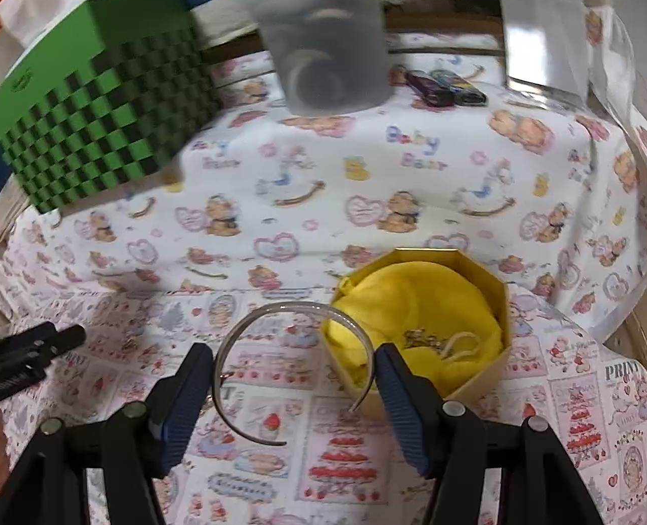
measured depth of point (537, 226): 194mm
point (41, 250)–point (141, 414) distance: 380mm
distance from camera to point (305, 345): 230mm
